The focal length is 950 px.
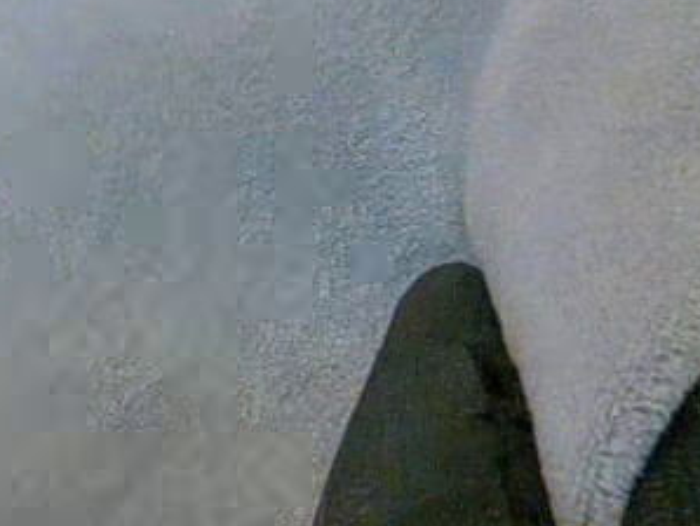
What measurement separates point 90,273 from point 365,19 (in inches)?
1.62

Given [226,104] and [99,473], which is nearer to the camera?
[99,473]

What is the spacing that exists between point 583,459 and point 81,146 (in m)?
0.07

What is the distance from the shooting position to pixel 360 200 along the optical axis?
0.10m

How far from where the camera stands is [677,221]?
0.07 metres

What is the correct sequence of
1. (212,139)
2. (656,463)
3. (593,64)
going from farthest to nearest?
(212,139)
(593,64)
(656,463)

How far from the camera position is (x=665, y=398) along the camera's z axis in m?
0.06

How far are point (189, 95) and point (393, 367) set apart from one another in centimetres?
4.8

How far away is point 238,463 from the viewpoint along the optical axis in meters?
0.09

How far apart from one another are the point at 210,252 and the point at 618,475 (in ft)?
0.17

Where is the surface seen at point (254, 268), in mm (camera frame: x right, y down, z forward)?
(-10, 1, 102)

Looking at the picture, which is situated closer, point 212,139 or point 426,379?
point 426,379

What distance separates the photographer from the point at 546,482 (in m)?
0.06

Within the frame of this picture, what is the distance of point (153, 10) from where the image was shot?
112 millimetres

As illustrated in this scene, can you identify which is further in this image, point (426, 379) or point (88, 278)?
point (88, 278)

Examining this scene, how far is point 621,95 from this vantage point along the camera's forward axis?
80 mm

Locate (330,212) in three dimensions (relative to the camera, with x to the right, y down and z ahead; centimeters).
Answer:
(-0.2, -0.5, 10.3)

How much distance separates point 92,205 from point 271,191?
0.02m

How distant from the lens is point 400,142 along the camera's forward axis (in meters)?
0.10

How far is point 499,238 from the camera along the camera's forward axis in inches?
3.20

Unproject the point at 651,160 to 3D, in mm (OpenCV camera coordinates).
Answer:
(24, -8, 75)

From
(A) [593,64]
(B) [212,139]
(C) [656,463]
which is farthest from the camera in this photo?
(B) [212,139]
